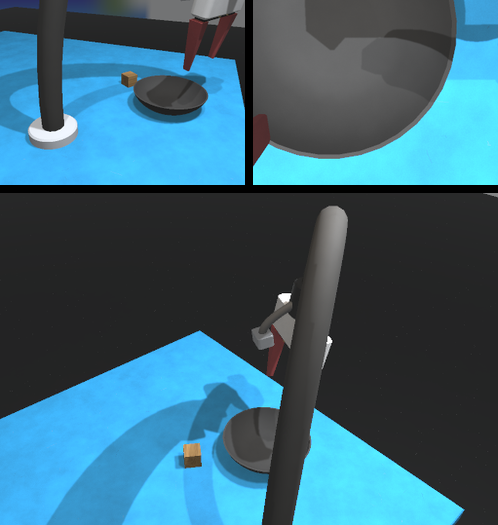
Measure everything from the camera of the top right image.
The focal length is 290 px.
Seen from the camera, the point at x=465, y=142 lies further off than the point at x=360, y=145 by about 3.5 cm.
The segment joining the bowl at x=324, y=23 and the point at x=447, y=162 has a length of 14.9 cm.
The distance of the point at x=304, y=39 from the point at x=360, y=145 is about 9.0 cm.
The bowl at x=324, y=23 appears at a camera distance of 22.0 cm.
From where the picture was taken, the point at x=304, y=39 is about 22.3 cm away.
The camera depth at the point at x=342, y=82 is 22.9 cm.
The segment joining the point at x=342, y=82 and the point at x=318, y=93 has a length of 2.0 cm.
